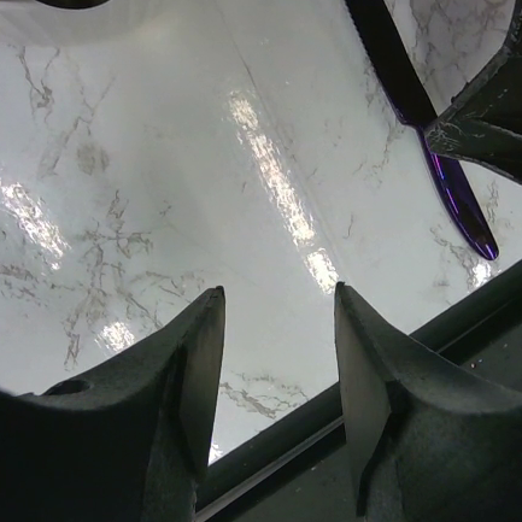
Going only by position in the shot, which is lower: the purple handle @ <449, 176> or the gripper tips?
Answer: the gripper tips
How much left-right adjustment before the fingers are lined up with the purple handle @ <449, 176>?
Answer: right: 9.3 cm
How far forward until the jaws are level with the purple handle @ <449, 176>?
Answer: around 11.0 cm
